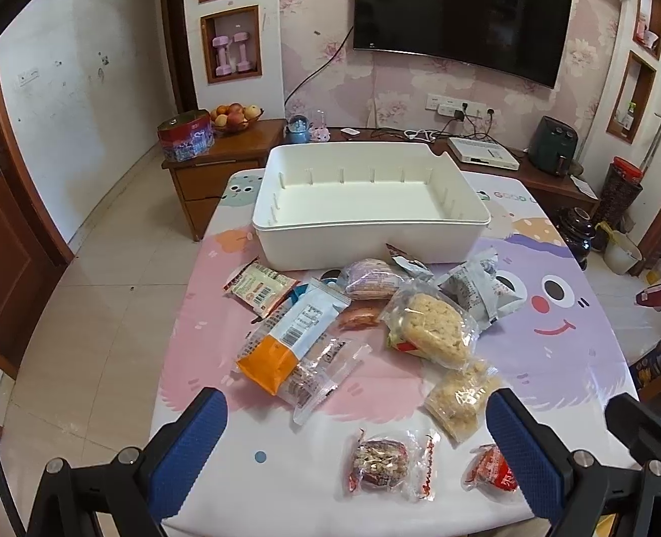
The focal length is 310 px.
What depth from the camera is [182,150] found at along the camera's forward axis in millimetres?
1097

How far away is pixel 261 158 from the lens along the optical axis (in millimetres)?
1167

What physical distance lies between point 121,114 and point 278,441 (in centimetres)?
270.8

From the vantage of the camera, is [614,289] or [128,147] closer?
[614,289]

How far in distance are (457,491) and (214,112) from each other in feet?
5.066

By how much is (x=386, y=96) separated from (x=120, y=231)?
1.757 metres

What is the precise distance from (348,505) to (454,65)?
171.3 cm

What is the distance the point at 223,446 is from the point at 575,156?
2.204 meters

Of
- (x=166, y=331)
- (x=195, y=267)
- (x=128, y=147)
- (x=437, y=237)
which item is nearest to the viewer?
(x=437, y=237)

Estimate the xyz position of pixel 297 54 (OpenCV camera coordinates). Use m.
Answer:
(-0.179, -1.071, 1.260)

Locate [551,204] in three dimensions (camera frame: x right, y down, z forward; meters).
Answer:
(1.137, -0.371, 1.291)

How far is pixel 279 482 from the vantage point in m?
0.241

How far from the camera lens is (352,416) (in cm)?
28.8

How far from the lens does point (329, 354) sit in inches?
11.58

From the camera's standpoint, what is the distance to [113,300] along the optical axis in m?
1.261

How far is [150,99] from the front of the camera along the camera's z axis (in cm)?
216.1

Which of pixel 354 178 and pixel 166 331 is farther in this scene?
pixel 166 331

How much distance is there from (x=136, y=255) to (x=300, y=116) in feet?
3.680

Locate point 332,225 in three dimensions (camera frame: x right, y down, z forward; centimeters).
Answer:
(0.2, -5.0, 36.2)

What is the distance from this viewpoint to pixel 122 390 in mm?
949

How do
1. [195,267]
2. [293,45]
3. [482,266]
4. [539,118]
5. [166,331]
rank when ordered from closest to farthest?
[482,266], [195,267], [166,331], [293,45], [539,118]

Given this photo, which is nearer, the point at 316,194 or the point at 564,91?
the point at 316,194

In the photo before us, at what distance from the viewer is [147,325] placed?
1.159 metres
